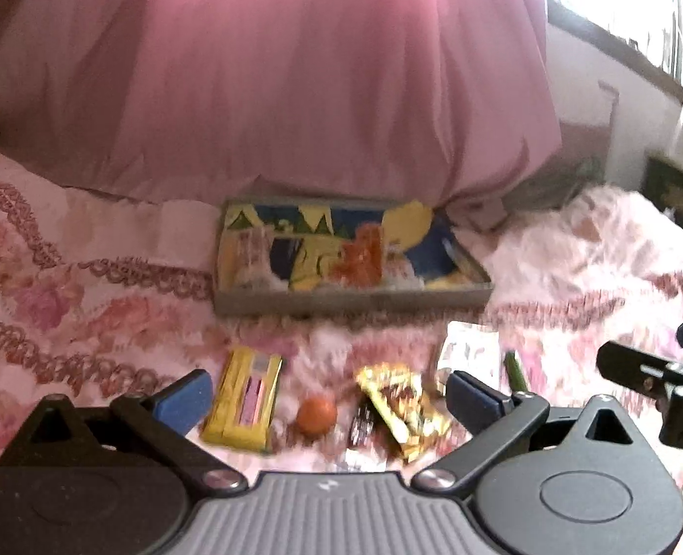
**Question:** How far away from the viewer does pixel (426,206) sit? Round it.
**Answer:** The depth is 25 in.

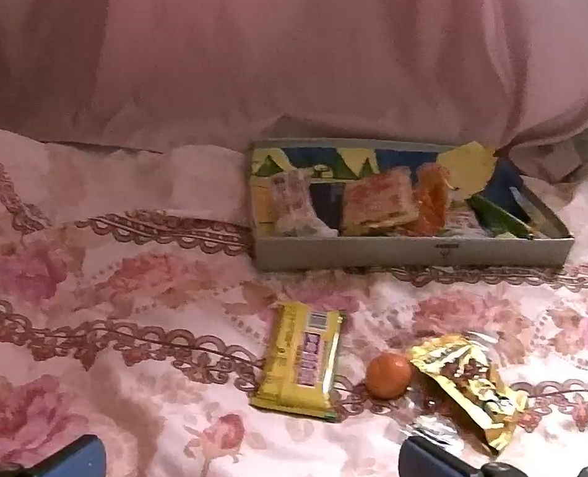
**Question:** How far away from the viewer does pixel (285,313) sit? Round it.
**Answer:** The depth is 14 in.

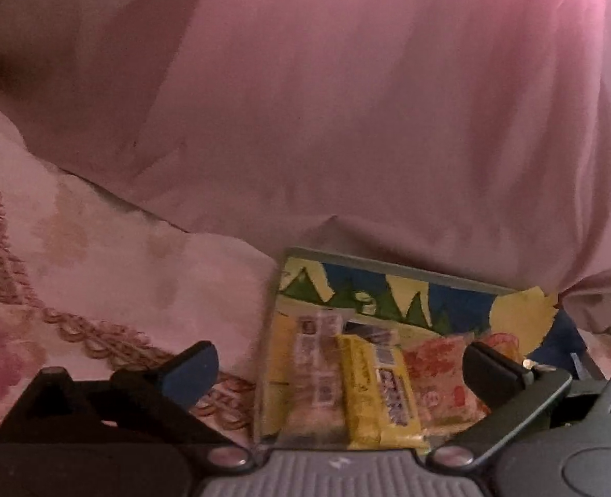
**Question:** How far away from the viewer does pixel (390,394) sit? Round it.
**Answer:** The depth is 10 in.

